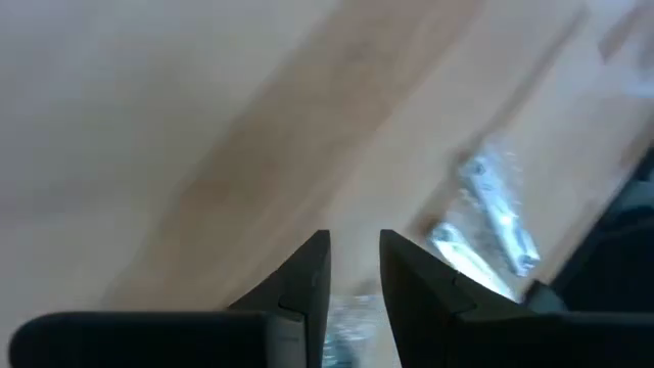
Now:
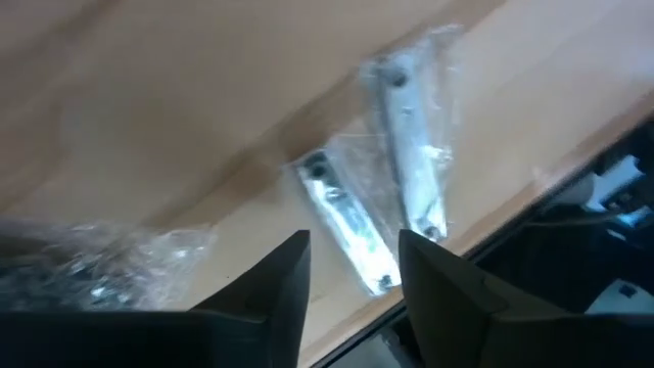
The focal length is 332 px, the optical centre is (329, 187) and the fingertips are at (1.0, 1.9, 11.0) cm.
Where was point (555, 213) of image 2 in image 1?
[625, 216]
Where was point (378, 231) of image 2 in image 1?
[489, 269]
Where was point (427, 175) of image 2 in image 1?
[511, 221]
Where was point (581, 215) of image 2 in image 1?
[651, 213]
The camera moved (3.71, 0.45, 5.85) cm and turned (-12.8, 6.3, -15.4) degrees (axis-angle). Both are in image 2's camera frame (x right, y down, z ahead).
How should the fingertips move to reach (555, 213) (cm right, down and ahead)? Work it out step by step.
Match in image 1: (625, 216)
Lens distortion: small
With the camera's turn undone = (625, 216) rotated by (12.8, -6.3, 15.4) degrees = (554, 209)
Disparity in y = 209 - 213 = -4 px, too small to triangulate
Estimated depth ~ 21.4 cm
Right of the camera ~ 14.8 cm
Down from the camera ~ 1.7 cm
Offset = (right, down, depth) - fingertips = (14.8, 1.7, 21.4) - (1.0, 1.9, 11.0) = (13.8, -0.2, 10.4) cm
Between the fingers? no
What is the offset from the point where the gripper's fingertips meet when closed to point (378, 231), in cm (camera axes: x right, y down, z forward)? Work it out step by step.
Match in image 1: (489, 269)
Lens distortion: small
With the camera's turn undone = (489, 269) rotated by (12.8, -6.3, 15.4) degrees = (426, 224)
Disparity in x = 426 - 378 = 48 px
Pixels from centre = 426 - 329 = 97 px
Depth = (focal length * move right - pixels from centre * move ahead) / disparity = (332 * 3.71 - 97 * 5.85) / 48 = (1231.72 - 567.45) / 48 = 664.27 / 48 = 13.8 cm
Right of the camera = (x - centre x) * depth / focal length = (378 - 329) * 13.8 / 332 = 2.0 cm
Down from the camera = (y - centre y) * depth / focal length = (231 - 187) * 13.8 / 332 = 1.8 cm
Offset = (right, down, depth) - fingertips = (2.0, 1.8, 13.8) - (1.0, 1.9, 11.0) = (1.0, -0.1, 2.8) cm
Between the fingers? no
